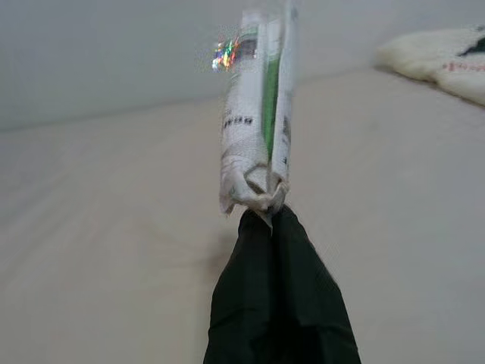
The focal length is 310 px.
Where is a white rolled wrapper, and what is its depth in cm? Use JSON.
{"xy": [258, 129], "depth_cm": 12.2}
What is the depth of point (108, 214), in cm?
42.0
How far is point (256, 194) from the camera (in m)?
0.096
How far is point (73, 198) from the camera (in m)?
0.480
